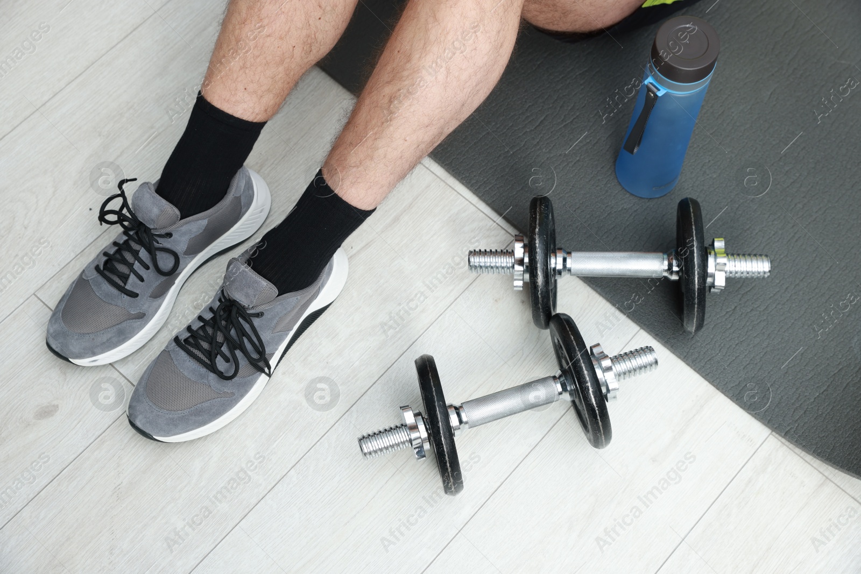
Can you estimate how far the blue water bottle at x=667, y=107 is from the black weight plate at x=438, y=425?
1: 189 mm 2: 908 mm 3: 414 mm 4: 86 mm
3
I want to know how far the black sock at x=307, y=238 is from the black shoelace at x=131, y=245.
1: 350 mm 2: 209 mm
2
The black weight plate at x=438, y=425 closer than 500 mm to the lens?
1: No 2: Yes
1
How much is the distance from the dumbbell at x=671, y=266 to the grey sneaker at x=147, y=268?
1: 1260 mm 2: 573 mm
2
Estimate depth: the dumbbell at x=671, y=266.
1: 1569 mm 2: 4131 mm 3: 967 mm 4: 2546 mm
3
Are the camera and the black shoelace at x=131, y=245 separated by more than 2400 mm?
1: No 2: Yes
1
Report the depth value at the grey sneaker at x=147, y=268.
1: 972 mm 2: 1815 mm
1
